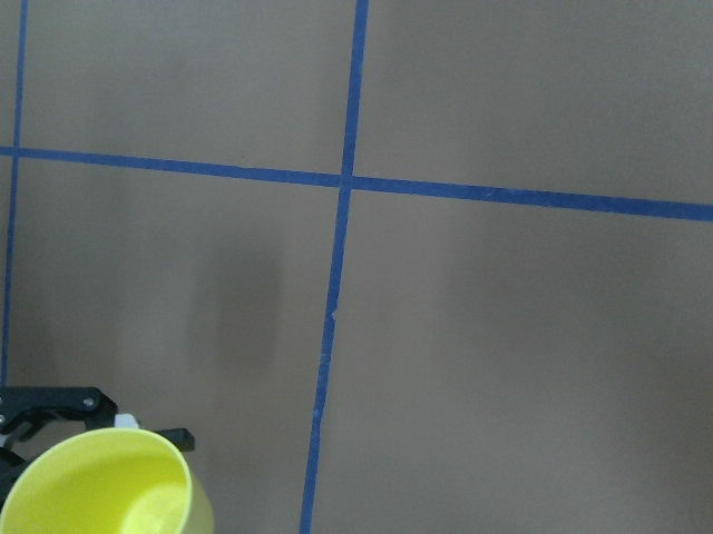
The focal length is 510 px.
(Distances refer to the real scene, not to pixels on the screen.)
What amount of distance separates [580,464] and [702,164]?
201 mm

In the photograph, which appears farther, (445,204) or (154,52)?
(154,52)

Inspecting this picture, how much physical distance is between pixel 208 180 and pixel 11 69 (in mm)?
302

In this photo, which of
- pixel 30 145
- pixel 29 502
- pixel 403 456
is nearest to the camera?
pixel 29 502

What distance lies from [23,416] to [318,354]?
0.655 feet

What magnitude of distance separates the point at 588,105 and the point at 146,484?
1.118ft

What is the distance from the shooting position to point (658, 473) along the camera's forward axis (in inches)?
12.46

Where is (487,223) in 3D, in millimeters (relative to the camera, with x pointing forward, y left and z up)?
(354, -90, 29)

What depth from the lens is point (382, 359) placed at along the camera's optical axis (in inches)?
15.32

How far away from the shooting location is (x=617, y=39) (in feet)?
1.043

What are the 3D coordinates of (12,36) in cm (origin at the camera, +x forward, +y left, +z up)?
(55.5, 37.4, 25.0)

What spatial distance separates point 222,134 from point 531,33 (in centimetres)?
25.8

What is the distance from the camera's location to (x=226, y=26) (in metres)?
0.439

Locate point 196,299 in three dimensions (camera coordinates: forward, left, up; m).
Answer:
(0.461, 0.144, -0.031)

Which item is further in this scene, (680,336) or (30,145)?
(30,145)

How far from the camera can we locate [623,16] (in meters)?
0.316

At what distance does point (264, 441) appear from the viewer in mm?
436

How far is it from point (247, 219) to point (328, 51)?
150mm

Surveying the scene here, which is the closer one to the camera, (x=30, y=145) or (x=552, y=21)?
(x=552, y=21)

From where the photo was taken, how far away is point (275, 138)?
0.422 meters

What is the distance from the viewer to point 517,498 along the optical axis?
352 mm

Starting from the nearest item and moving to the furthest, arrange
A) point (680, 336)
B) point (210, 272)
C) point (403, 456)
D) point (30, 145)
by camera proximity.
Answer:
point (680, 336)
point (403, 456)
point (210, 272)
point (30, 145)

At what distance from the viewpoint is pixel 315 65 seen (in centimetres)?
40.5
